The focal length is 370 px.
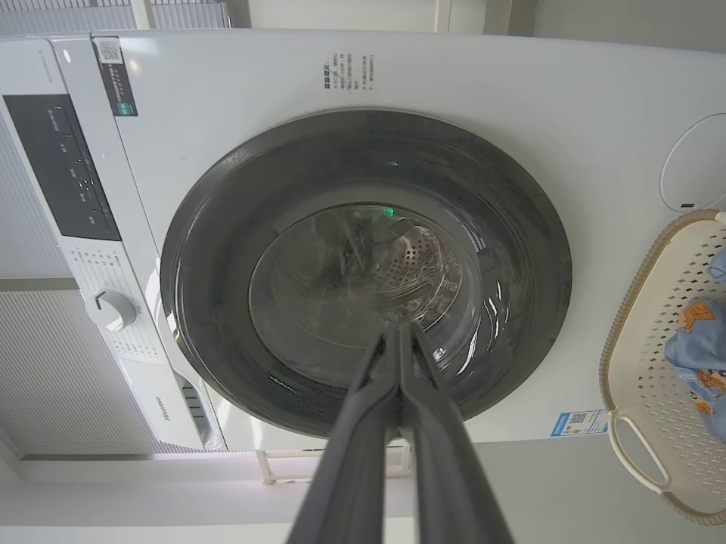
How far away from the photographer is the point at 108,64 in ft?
1.116

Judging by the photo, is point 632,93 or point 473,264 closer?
point 632,93

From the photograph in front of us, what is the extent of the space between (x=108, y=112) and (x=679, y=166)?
0.585m

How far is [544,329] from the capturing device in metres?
0.466

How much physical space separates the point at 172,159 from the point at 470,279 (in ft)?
1.178

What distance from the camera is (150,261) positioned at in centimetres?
44.8

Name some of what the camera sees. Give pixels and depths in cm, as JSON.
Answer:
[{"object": "door", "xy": [221, 226], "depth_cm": 39.5}]

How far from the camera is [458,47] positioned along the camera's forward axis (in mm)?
327

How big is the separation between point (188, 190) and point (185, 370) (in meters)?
0.275

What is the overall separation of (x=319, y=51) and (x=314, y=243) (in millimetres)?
213

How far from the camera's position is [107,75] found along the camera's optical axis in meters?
0.345

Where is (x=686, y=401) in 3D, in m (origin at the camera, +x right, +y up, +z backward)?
(0.392, -0.158, -0.424)

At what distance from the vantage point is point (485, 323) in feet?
1.598

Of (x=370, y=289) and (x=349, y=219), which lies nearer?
(x=349, y=219)

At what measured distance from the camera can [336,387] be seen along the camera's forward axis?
1.821 ft

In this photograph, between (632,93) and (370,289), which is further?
(370,289)

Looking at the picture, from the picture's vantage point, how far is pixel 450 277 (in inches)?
19.62

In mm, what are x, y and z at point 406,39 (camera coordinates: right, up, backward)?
(38, 203, -323)
